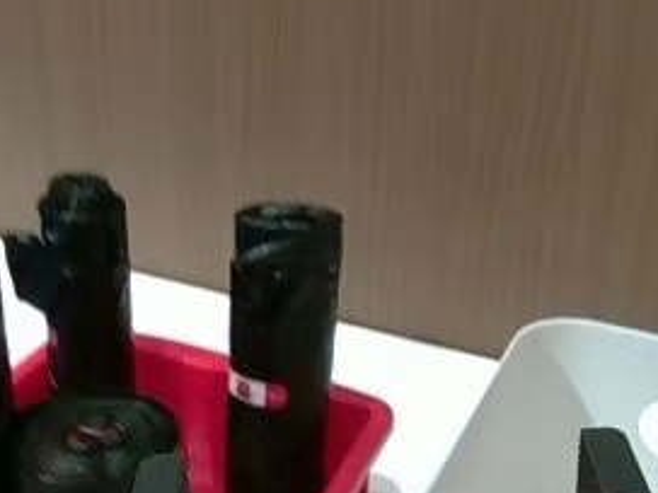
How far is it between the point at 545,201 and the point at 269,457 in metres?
0.23

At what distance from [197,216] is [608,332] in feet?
1.06

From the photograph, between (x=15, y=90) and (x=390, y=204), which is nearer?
(x=390, y=204)

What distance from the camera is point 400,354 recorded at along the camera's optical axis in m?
0.61

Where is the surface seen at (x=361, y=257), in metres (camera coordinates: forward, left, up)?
(0.617, -0.021, -0.006)

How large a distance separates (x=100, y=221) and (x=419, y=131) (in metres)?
0.22

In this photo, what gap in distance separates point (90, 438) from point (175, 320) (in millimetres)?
377

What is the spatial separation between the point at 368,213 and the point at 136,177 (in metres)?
0.17

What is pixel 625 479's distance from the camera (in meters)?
0.15

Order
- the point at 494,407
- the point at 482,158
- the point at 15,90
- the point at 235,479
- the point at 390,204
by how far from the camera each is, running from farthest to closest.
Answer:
the point at 15,90 → the point at 390,204 → the point at 482,158 → the point at 235,479 → the point at 494,407

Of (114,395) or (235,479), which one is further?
(235,479)

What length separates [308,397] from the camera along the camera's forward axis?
0.41m

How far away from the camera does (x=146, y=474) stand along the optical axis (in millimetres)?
155

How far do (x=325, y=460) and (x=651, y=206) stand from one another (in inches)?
9.25

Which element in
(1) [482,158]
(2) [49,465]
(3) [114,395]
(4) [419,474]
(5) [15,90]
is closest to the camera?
(2) [49,465]

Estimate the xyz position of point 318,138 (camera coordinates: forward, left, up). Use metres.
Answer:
(0.593, 0.007, 0.068)

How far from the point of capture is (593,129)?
1.713ft

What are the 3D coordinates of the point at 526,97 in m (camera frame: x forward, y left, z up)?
(0.530, -0.111, 0.084)

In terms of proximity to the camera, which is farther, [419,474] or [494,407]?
[419,474]

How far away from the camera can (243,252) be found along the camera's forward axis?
0.39 metres

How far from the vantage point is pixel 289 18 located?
566 mm

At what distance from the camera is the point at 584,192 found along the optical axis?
540mm

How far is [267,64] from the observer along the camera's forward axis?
58.6 centimetres
